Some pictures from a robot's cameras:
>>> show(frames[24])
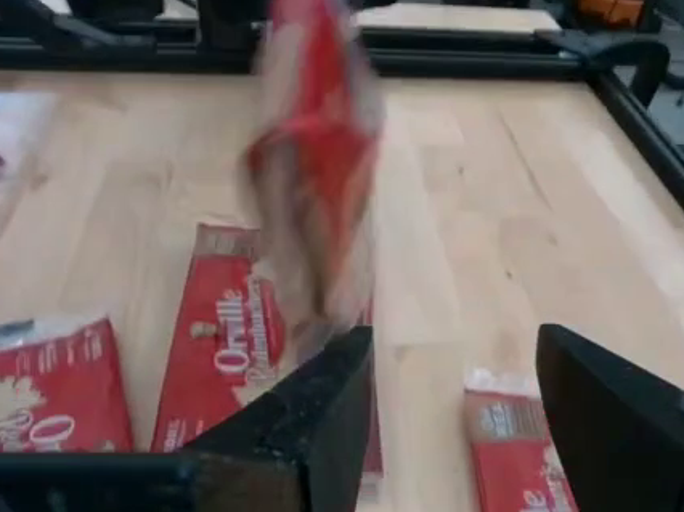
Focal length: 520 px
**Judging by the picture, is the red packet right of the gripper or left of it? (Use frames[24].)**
Left

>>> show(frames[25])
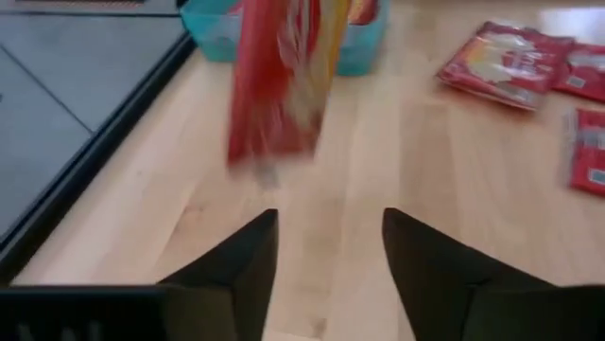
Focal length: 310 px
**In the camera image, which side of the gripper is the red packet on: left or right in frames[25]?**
Right

